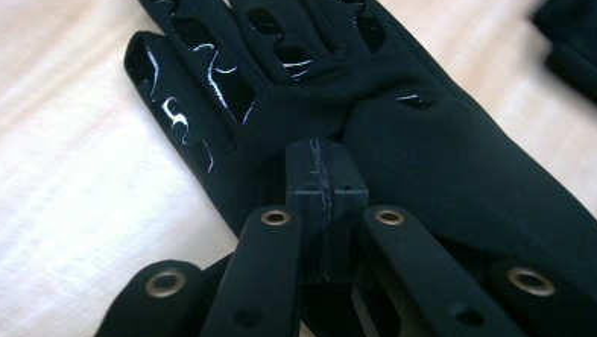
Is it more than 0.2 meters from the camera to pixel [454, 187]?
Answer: no
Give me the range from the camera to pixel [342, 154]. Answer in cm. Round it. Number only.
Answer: 10
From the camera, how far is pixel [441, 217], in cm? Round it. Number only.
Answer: 10
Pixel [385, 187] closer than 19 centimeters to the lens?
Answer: yes
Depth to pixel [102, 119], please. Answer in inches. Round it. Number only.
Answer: 4
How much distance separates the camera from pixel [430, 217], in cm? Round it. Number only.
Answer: 10
